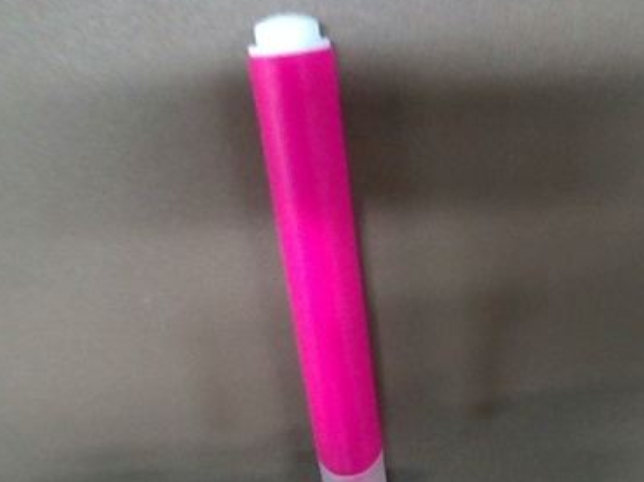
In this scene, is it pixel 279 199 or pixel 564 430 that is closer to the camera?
pixel 279 199

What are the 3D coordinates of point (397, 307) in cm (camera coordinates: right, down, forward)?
(1.7, 1.5, 15.1)

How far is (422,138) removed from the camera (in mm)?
138

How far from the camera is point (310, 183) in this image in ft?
0.427

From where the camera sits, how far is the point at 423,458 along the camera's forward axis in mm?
165

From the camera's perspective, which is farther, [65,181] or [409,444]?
[409,444]

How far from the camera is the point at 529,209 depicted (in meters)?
0.142

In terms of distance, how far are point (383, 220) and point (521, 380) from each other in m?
0.052

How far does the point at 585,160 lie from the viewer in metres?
0.138

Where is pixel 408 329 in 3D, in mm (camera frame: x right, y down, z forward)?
(20, 20, 153)

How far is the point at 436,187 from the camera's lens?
14.1cm

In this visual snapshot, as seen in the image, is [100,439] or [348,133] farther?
[100,439]

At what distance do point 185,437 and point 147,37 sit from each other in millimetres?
92

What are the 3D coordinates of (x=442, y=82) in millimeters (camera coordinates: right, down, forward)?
(24, -31, 133)

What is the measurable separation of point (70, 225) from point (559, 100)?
10.4 centimetres

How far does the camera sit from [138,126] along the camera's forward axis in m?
0.138

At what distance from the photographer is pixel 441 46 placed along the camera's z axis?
0.131 metres

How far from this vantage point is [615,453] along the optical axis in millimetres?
163

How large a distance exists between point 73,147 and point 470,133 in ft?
0.262

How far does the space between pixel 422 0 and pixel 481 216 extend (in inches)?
1.79

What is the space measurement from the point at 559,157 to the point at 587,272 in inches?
1.10
